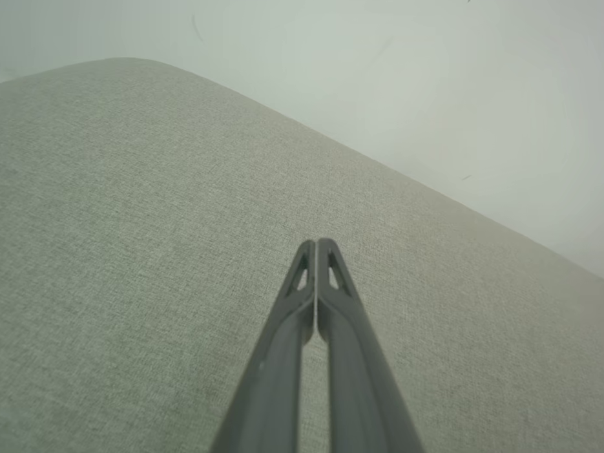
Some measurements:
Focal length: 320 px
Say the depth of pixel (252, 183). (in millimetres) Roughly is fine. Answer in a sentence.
It's roughly 284 millimeters from the lens.
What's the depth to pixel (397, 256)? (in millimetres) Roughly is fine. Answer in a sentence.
It's roughly 282 millimeters from the lens.
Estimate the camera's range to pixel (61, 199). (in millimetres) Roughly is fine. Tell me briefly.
About 204 millimeters.
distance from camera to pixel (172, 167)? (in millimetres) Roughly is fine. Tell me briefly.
Maybe 263 millimeters.
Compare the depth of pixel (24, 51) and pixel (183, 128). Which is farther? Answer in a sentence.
Pixel (24, 51) sits farther back.
